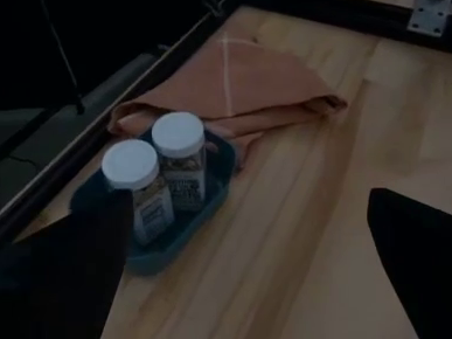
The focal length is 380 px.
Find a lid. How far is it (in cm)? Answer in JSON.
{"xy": [179, 128], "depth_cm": 33.0}
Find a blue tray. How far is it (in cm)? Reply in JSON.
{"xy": [151, 256], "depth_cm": 31.5}
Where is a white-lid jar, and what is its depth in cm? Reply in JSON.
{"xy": [130, 167], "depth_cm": 30.2}
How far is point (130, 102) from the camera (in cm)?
46.1
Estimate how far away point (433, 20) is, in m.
0.601
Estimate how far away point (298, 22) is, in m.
0.651
